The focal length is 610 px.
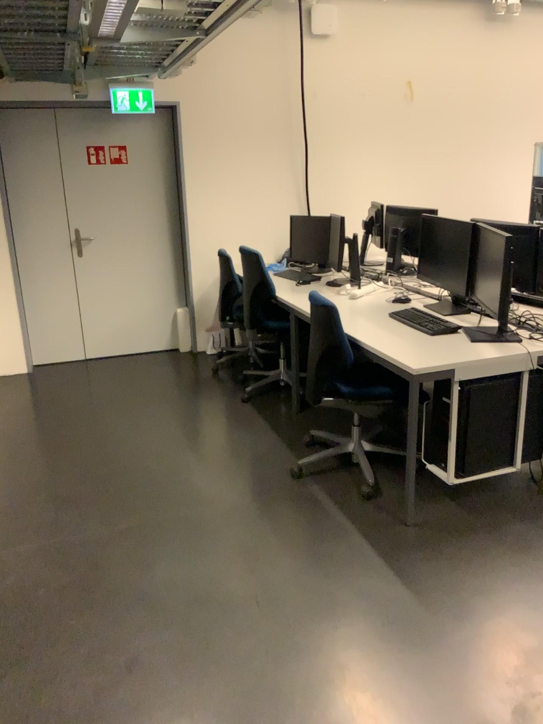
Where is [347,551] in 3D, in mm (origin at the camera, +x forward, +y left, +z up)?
(2484, -318, -810)

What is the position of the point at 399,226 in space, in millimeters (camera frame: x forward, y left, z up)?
(4520, -958, 953)

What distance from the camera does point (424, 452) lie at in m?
2.65

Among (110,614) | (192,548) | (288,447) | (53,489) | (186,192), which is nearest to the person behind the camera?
(110,614)

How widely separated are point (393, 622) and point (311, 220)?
3.19m

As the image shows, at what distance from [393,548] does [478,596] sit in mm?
389

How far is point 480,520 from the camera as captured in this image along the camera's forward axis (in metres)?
2.66

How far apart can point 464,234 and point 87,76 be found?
8.30 ft

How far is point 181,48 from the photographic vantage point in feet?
10.9

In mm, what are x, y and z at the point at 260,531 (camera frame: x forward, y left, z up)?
(2646, 44, -776)

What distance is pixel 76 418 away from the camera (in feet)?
12.8

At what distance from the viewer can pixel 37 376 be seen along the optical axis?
15.5 feet

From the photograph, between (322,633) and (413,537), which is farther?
(413,537)

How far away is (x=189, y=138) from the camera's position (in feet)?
15.7

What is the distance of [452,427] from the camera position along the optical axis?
8.50ft

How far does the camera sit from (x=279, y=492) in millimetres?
2965

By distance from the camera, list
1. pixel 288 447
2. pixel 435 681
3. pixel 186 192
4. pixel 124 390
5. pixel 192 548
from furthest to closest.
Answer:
pixel 186 192, pixel 124 390, pixel 288 447, pixel 192 548, pixel 435 681

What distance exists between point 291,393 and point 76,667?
7.97 ft

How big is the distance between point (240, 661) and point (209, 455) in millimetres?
1514

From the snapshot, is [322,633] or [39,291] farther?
[39,291]

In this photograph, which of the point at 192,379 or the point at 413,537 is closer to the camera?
the point at 413,537

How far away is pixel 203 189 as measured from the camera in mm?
4922

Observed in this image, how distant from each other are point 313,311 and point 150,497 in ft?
3.93
